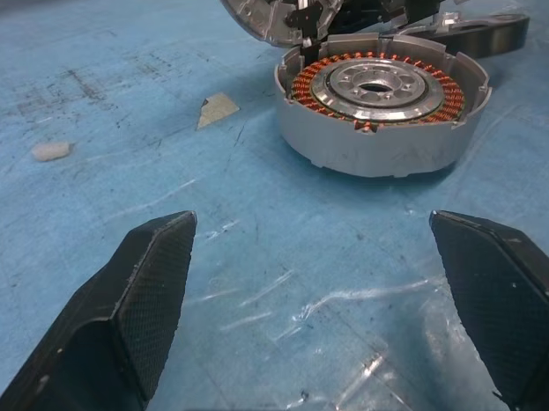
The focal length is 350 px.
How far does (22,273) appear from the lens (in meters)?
0.127

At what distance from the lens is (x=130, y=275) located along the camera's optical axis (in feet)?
0.218

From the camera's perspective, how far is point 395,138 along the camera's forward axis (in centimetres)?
12.6

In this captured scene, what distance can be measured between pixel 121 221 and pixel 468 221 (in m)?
0.125

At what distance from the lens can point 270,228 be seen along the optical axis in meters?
0.137

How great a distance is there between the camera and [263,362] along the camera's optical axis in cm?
10.2

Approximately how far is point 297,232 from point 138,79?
163mm

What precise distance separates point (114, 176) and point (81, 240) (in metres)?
0.038

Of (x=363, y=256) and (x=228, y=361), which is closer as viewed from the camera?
(x=228, y=361)

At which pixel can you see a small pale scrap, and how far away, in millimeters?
(218,110), 198 millimeters

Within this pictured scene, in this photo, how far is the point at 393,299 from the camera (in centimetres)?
11.4

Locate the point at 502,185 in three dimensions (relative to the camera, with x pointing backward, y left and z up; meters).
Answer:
(-0.149, -0.099, 0.009)

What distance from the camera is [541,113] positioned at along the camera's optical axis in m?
0.185

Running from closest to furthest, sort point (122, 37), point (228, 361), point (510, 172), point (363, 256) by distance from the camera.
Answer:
point (228, 361) < point (363, 256) < point (510, 172) < point (122, 37)

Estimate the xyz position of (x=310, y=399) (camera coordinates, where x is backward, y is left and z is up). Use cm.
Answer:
(-9.5, -1.0, -5.3)

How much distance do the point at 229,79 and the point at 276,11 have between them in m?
0.067

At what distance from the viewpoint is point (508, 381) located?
0.070 m

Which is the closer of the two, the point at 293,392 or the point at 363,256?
the point at 293,392
